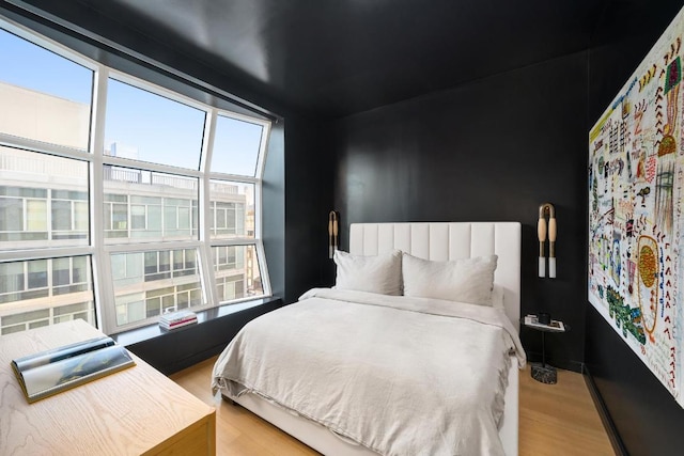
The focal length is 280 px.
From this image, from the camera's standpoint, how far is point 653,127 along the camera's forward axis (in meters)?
1.14

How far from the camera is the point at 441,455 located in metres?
1.10

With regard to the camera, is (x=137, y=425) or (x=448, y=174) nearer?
(x=137, y=425)

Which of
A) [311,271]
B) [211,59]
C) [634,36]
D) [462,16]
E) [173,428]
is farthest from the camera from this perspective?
[311,271]

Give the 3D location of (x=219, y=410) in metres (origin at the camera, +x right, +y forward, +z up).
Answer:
(-0.87, 1.97, -1.30)

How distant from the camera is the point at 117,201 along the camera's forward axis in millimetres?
2496

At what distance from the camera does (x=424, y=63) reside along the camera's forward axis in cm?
258

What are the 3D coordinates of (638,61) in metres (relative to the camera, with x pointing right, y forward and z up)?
(1.51, 1.41, 0.85)

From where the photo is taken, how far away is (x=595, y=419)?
1847 mm

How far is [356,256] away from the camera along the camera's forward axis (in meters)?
2.99

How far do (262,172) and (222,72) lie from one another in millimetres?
1269

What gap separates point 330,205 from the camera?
157 inches

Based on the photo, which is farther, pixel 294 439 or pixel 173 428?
pixel 294 439

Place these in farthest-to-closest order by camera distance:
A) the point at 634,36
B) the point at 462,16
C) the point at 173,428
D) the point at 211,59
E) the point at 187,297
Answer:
the point at 187,297 → the point at 211,59 → the point at 462,16 → the point at 634,36 → the point at 173,428

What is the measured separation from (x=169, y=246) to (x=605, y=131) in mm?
3733

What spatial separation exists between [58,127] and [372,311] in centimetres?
284

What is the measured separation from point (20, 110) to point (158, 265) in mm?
1525

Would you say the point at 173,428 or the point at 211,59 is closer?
the point at 173,428

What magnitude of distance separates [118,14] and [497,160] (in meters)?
3.37

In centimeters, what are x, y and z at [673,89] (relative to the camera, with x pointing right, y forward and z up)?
(120, 100, 50)

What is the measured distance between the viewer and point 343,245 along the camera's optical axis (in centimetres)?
384

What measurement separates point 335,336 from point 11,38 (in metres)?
2.96

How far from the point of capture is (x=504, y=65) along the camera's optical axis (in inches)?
104
